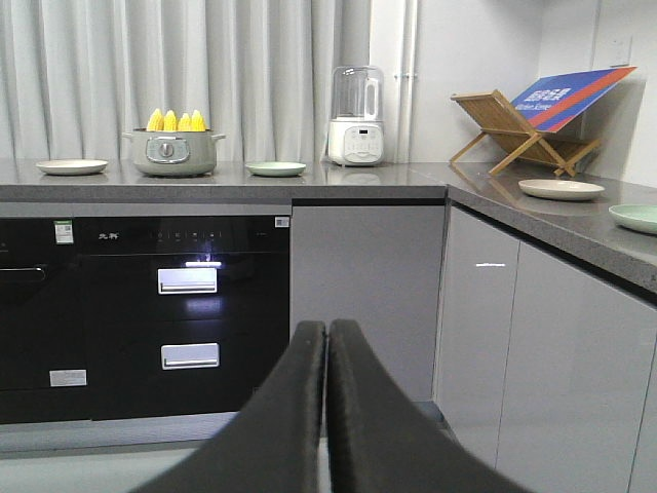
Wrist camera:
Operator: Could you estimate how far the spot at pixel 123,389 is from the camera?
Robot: 155 cm.
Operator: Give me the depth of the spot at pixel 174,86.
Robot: About 196 cm from the camera.
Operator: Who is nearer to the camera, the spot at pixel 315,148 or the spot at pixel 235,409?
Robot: That's the spot at pixel 235,409.
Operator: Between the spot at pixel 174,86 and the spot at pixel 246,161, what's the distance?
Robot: Close to 39 cm.
